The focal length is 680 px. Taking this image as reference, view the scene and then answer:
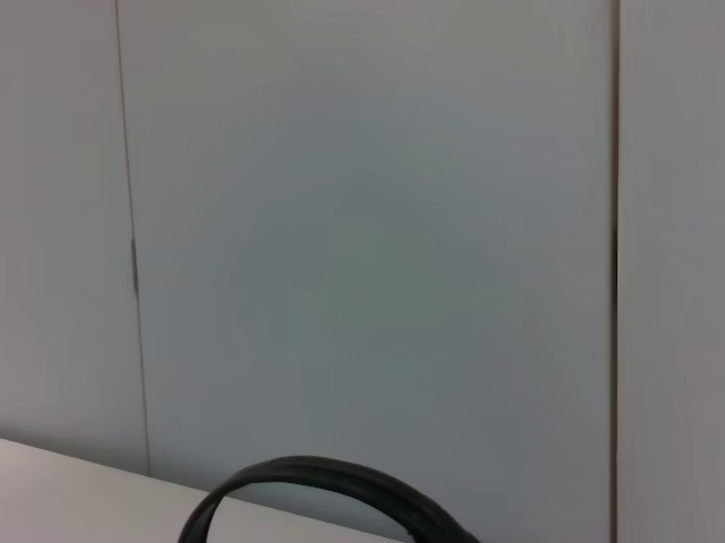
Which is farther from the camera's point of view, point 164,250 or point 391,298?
point 164,250

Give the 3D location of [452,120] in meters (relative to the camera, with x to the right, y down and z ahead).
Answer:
(0.052, -0.097, 0.434)

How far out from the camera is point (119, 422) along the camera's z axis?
0.626 metres

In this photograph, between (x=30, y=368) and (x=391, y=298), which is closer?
(x=391, y=298)

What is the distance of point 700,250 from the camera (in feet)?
1.221

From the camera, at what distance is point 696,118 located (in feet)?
1.196

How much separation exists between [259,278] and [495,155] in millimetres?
208

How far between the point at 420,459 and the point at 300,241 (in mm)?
178

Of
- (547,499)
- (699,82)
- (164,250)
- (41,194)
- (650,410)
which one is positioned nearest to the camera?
(699,82)

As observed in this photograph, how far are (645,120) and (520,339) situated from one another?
14.8cm

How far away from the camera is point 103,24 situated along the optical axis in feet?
1.873

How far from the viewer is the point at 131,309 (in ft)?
1.970

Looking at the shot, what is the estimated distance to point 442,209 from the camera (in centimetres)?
44.6

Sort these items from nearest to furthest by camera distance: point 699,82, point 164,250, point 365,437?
1. point 699,82
2. point 365,437
3. point 164,250

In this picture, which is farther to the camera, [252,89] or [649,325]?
[252,89]

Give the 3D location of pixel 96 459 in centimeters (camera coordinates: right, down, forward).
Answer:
(-25.5, 17.5, 64.6)

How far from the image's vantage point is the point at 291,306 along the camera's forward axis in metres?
0.517

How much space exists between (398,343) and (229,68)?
0.789 feet

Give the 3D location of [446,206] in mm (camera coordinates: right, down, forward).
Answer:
(50, -43, 444)

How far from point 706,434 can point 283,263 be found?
11.81 inches

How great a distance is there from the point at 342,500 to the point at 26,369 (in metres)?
0.365

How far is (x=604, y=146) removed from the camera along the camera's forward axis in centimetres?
39.0

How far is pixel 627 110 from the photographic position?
382 millimetres
